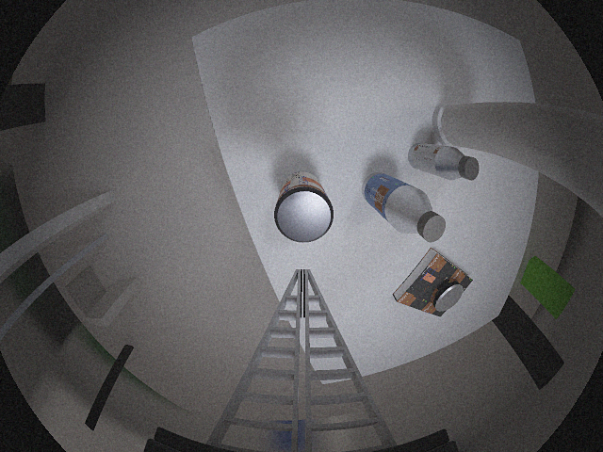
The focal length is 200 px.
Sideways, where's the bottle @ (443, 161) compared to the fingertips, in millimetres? 187mm right
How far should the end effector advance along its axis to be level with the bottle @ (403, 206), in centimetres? 9.0cm
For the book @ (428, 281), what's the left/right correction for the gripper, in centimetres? 28.4cm right
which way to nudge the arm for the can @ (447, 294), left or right right
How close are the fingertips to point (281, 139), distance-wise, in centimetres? 23.6cm
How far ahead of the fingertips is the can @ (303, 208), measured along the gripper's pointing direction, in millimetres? 96mm
